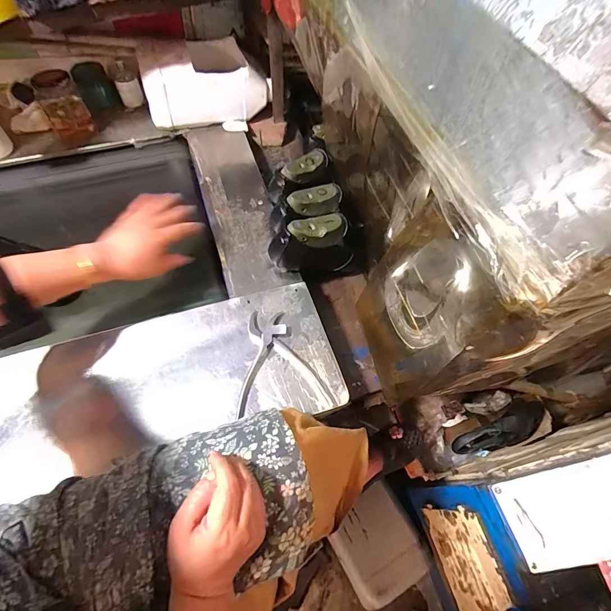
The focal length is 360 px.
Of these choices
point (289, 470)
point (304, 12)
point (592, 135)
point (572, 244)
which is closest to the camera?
point (592, 135)

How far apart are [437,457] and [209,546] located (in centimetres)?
72.7

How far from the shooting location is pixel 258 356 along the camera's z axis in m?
0.565

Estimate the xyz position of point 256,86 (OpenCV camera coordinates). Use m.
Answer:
(-0.115, -0.520, 0.855)

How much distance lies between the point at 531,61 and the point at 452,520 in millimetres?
817

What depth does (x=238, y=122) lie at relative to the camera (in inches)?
33.62

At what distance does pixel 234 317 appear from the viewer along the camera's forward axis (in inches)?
23.11

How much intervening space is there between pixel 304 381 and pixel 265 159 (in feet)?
2.048

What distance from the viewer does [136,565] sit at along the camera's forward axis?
361mm

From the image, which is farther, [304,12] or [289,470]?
[304,12]

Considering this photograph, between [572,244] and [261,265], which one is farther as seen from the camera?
[261,265]

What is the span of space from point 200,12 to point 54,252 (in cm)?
71.8

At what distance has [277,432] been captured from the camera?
0.410 metres

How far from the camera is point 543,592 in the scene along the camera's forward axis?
57.7 centimetres

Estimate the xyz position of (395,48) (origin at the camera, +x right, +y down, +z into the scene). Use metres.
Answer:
(0.099, -0.285, 0.400)

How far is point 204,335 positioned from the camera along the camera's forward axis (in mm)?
573

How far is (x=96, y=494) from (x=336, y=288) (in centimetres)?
49.6

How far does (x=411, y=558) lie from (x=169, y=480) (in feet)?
2.726

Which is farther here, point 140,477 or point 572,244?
point 140,477

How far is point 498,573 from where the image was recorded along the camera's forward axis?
62.7 cm

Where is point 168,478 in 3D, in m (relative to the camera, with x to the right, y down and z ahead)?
(-0.147, 0.185, 0.387)

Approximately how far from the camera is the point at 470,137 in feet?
1.071

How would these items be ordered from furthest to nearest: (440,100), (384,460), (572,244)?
(384,460) → (440,100) → (572,244)
